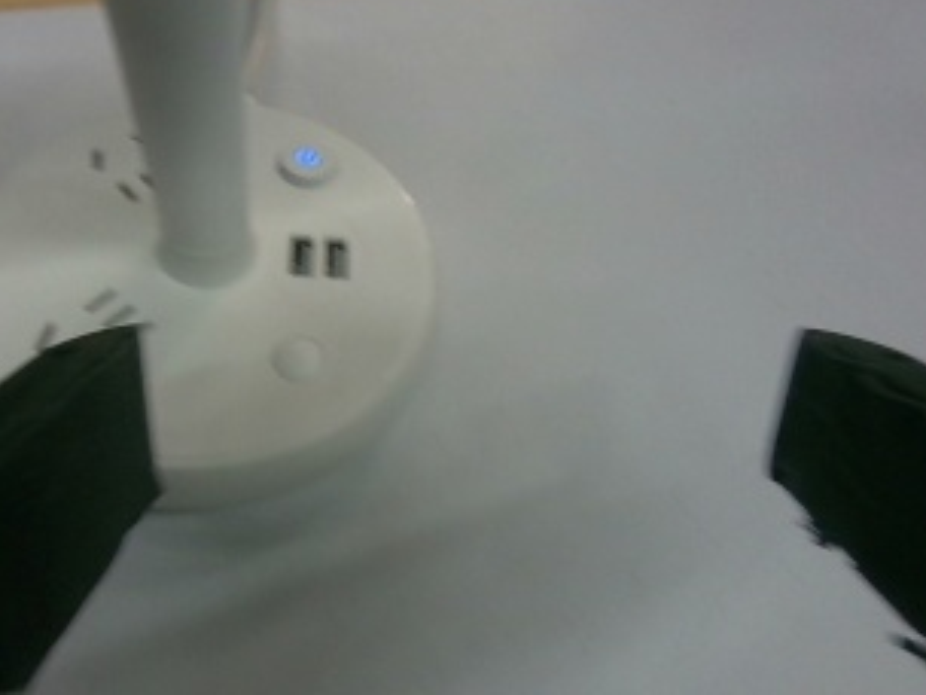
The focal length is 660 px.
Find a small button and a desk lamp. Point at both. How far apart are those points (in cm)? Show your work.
Small button: at (306, 166), depth ≈ 18.2 cm
Desk lamp: at (208, 224), depth ≈ 14.4 cm
Gap in the image plane ≈ 2.7 cm
Depth gap = 18.2 − 14.4 = 3.8 cm
Distance = √(gap in the image plane² + depth gap²) = √(2.7² + 3.8²) = 4.7 cm
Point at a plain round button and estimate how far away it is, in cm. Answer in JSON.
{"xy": [296, 355], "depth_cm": 15.4}
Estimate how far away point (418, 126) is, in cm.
24.6
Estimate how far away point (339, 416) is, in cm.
14.8
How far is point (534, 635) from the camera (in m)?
0.157
